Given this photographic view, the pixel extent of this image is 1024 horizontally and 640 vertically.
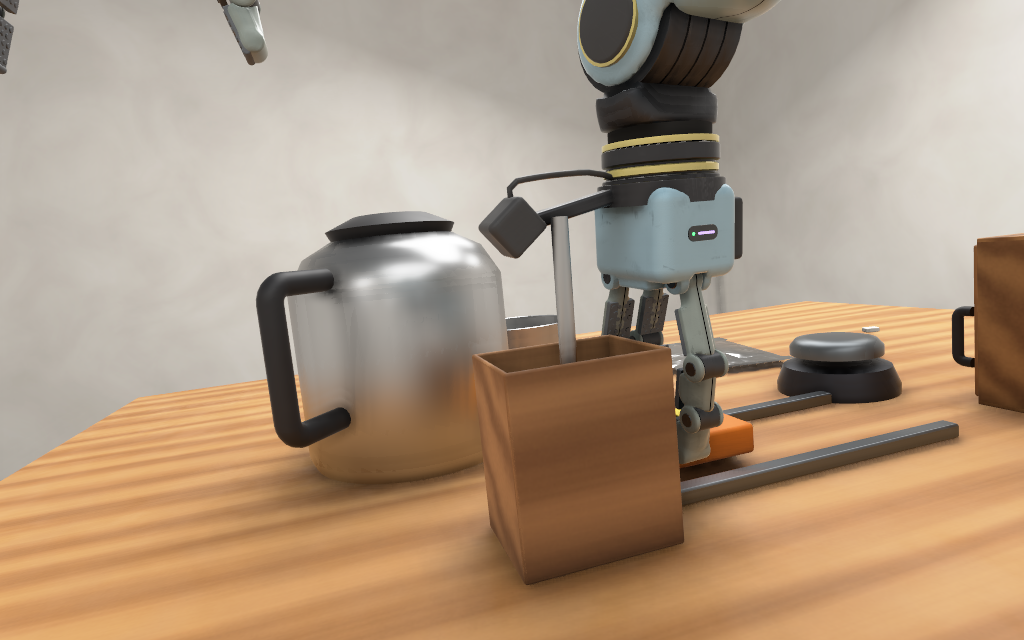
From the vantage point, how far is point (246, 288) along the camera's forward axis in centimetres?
258.7

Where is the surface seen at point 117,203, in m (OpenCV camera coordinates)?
(-1.683, -0.497, 2.416)

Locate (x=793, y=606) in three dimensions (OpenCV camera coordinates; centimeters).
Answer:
(11.4, 11.6, 22.9)

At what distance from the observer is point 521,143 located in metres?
2.907

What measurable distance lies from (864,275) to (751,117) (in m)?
1.025

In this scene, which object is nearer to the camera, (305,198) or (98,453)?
(98,453)

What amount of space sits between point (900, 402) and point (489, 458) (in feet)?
1.228

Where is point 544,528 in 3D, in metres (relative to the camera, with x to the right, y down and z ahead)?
(0.015, 0.096, 0.261)

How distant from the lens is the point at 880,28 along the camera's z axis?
2.187 m

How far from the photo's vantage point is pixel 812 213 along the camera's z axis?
260.8 centimetres

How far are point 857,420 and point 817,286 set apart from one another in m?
2.493

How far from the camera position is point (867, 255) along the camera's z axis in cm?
236.5

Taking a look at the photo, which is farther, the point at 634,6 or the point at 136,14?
the point at 136,14

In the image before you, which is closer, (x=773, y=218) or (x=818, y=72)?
(x=818, y=72)

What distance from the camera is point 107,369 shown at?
2.452 m

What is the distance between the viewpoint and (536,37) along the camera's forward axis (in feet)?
9.473

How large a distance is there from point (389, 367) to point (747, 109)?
10.029 feet

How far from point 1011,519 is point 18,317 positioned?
121.54 inches

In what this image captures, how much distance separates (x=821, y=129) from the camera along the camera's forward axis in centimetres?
250.4

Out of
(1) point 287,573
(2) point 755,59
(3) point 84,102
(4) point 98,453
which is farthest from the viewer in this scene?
(2) point 755,59

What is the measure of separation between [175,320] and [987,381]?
2.788 metres

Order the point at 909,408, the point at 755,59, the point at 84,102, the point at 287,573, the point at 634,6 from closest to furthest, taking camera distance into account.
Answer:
the point at 634,6
the point at 287,573
the point at 909,408
the point at 84,102
the point at 755,59

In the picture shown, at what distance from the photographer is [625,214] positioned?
0.308 m
